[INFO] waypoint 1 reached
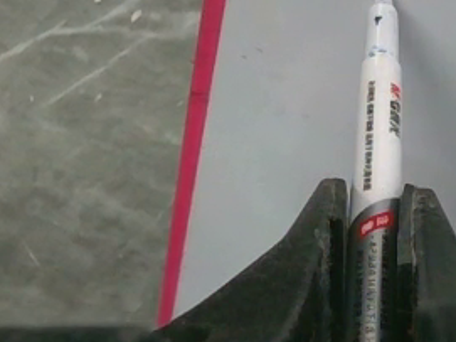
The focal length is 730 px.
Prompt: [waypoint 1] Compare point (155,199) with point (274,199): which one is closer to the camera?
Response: point (274,199)

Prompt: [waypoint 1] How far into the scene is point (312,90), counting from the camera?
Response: 0.222m

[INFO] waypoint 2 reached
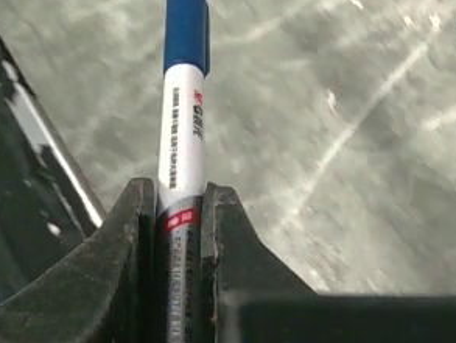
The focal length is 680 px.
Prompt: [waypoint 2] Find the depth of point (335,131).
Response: 0.207m

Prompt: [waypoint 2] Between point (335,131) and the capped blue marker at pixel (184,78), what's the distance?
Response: 0.064m

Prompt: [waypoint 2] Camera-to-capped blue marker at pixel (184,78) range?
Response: 0.161m

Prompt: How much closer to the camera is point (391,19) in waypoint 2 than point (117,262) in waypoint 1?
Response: 0.164m

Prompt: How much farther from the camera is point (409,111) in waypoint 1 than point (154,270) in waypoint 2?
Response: 0.096m

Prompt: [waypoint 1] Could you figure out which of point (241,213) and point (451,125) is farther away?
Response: point (241,213)

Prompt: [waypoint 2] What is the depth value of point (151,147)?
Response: 0.243m

